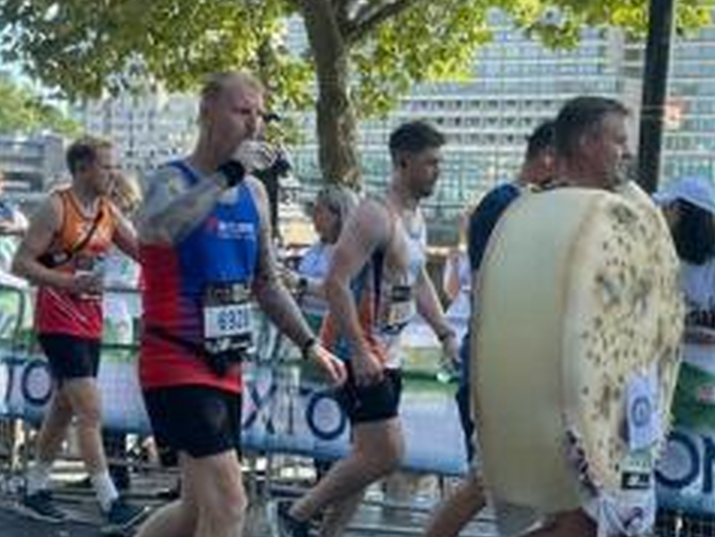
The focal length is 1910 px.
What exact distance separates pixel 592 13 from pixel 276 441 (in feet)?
29.0

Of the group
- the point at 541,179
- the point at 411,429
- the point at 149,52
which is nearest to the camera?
the point at 541,179

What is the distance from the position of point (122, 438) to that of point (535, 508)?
5.16 meters

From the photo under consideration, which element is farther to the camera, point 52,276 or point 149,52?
point 149,52

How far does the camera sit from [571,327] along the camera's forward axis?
6008 millimetres

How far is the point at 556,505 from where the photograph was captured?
624 centimetres

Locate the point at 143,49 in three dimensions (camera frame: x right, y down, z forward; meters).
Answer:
(-2.02, -2.06, 18.09)

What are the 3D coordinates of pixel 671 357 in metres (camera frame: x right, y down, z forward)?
(1.07, 0.30, 6.47)

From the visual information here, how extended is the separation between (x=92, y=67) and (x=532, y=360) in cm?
1214

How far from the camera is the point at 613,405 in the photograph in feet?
20.3

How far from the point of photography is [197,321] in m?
6.41

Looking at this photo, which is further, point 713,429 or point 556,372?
point 713,429

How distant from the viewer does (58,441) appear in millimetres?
10123

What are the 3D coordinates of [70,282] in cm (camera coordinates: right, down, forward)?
(-137, 7, 911)

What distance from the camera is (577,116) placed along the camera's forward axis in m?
6.44

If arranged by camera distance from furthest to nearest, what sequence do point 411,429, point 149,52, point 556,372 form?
point 149,52 > point 411,429 > point 556,372

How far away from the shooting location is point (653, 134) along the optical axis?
36.6ft

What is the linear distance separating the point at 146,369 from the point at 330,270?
56.3 inches

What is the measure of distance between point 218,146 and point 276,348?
345 cm

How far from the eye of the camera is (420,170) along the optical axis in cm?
798

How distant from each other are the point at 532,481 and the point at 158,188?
157cm

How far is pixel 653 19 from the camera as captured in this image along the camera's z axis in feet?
36.2

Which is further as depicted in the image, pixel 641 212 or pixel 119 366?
pixel 119 366
